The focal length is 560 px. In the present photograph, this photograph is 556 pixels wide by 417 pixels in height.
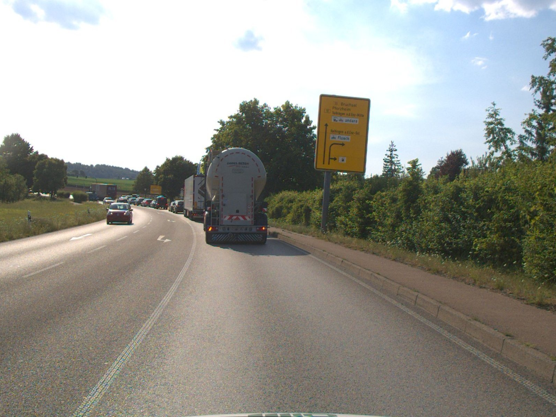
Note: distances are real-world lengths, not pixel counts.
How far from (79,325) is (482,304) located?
5679 millimetres

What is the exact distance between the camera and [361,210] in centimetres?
2232

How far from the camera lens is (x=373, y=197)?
21936 mm

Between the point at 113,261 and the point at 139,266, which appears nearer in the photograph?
the point at 139,266

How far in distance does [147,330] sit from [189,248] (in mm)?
13394

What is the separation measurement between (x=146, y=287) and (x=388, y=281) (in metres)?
4.65

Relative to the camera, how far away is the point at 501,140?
18.3 meters

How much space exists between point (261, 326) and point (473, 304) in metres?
3.27

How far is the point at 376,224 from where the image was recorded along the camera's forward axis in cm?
2136

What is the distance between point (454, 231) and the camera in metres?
14.7

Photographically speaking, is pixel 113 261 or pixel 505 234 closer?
pixel 505 234

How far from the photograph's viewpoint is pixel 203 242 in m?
24.0

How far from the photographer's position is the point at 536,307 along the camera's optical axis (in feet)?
27.0

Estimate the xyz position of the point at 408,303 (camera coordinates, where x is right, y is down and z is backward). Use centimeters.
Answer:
(213, 148, -922)

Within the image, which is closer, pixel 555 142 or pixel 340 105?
pixel 555 142

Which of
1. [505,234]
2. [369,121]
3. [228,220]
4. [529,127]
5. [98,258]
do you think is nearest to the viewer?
[505,234]

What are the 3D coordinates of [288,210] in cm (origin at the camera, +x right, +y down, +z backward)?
(74, 13, -4034)

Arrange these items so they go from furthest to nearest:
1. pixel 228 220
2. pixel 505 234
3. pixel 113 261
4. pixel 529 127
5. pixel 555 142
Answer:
pixel 228 220 > pixel 529 127 > pixel 555 142 > pixel 113 261 > pixel 505 234

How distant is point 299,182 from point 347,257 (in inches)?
1884

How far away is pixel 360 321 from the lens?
777 centimetres

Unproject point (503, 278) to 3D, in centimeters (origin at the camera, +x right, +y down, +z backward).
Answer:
(407, 120, -1026)

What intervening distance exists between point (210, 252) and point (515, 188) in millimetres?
10112

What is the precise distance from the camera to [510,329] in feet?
21.3
